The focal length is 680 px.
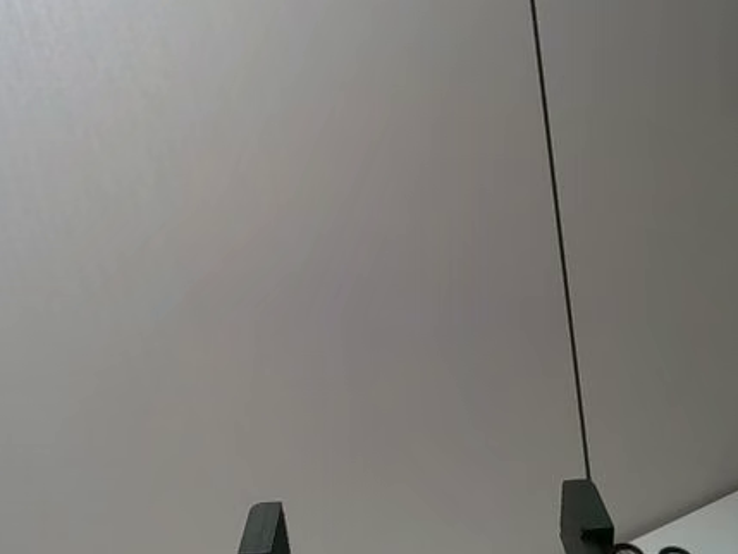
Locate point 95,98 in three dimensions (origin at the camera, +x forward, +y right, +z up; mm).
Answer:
(455, -180, 117)

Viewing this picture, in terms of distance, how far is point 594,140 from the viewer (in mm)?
589

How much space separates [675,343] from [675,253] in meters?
0.089

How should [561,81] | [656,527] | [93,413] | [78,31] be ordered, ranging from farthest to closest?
[656,527], [561,81], [93,413], [78,31]

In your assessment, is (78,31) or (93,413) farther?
(93,413)

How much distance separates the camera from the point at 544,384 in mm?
605

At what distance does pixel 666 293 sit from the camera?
640 mm

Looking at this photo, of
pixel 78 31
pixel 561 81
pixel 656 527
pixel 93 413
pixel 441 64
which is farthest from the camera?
pixel 656 527

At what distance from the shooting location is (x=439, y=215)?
549mm

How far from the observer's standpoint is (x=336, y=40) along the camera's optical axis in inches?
19.83

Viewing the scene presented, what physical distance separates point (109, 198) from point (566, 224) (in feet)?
1.220

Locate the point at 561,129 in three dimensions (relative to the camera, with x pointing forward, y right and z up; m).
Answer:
(0.578, 0.166, 0.127)

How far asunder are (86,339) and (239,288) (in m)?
0.109

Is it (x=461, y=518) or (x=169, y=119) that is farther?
(x=461, y=518)

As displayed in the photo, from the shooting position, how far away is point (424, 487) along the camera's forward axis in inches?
22.62

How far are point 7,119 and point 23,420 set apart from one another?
0.649ft

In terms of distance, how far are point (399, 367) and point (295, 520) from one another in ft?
0.481

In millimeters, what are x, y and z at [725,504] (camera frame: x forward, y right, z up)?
(675, 367, -235)

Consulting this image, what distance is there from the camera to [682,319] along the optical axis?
65.0 centimetres

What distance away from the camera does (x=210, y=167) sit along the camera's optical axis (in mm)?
485

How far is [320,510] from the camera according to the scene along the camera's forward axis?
21.41 inches

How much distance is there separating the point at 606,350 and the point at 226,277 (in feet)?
1.168

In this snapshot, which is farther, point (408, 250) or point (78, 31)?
point (408, 250)
